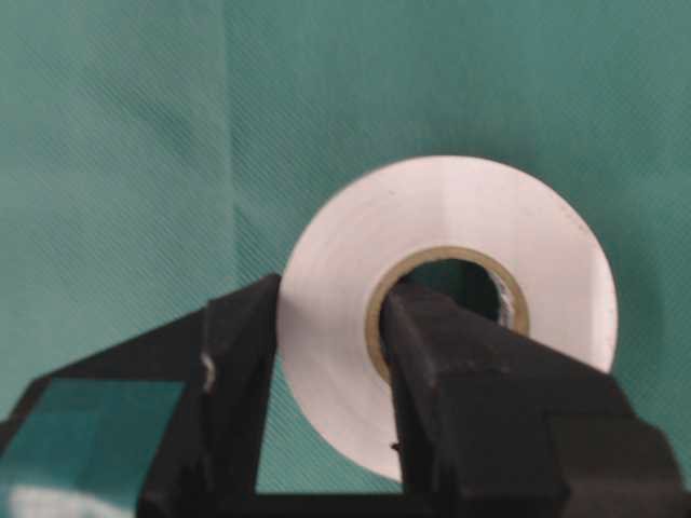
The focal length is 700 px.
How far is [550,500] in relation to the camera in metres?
0.08

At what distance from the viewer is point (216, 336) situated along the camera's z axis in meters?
0.11

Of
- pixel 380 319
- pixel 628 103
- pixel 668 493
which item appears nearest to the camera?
pixel 668 493

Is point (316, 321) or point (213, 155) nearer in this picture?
point (316, 321)

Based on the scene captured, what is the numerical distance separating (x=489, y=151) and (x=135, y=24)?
100 millimetres

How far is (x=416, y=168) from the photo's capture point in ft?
0.49

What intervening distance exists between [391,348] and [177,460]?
5.8 cm

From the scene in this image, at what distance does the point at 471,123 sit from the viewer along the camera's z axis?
7.06 inches

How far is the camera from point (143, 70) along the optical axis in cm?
18.8

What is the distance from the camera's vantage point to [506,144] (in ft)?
0.58

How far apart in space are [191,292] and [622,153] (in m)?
0.12

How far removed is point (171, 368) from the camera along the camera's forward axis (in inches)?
3.69

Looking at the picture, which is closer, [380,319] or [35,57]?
[380,319]

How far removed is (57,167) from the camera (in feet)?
0.62

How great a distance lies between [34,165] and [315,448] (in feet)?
0.35

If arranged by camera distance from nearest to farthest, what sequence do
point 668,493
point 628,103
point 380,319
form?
point 668,493, point 380,319, point 628,103

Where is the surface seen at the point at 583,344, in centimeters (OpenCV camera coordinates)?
(5.0, 1.6, 14.5)

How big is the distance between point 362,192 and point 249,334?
1.83 inches

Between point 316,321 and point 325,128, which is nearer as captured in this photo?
point 316,321

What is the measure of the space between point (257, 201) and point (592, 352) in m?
0.09

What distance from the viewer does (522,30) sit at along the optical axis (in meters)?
0.18

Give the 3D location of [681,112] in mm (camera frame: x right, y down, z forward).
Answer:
(84, -39, 174)

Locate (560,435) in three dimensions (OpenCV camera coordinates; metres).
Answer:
(0.025, 0.019, 0.079)
